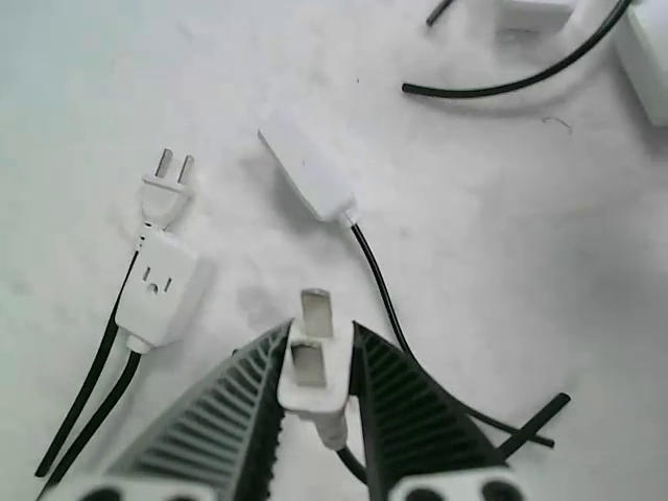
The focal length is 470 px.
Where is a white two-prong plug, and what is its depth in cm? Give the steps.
Position in the image: (314, 381)
Endpoints: (283, 367), (350, 371)
Span in pixels = sqrt((350 - 283)**2 + (371 - 367)**2) = 67 px
Real span ~ 1.5 cm
Depth = focal length * real span / span in pixels = 470 * 1.5 / 67 = 10.5 cm
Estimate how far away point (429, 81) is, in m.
0.219
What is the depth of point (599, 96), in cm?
20.2
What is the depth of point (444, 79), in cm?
21.8
